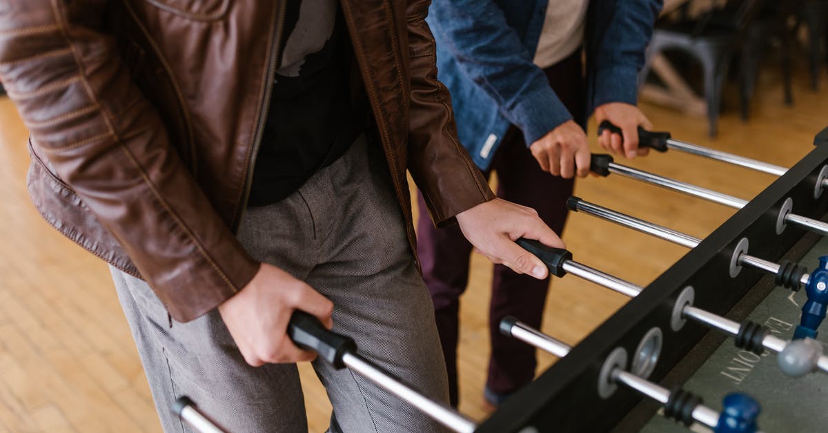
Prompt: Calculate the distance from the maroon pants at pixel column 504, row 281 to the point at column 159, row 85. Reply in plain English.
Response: The Euclidean distance from the maroon pants at pixel column 504, row 281 to the point at column 159, row 85 measures 103 centimeters.

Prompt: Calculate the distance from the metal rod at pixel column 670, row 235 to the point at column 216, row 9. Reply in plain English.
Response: The Euclidean distance from the metal rod at pixel column 670, row 235 to the point at column 216, row 9 measures 64 centimeters.

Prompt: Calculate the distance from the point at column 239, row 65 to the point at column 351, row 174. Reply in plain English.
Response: The Euclidean distance from the point at column 239, row 65 to the point at column 351, row 174 measures 26 centimeters.

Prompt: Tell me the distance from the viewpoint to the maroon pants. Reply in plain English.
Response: Along the camera's viewing axis, the maroon pants is 217 centimeters out.

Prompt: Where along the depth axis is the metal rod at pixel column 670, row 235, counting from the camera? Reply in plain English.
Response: From the viewpoint of this photo, the metal rod at pixel column 670, row 235 is 145 centimeters away.

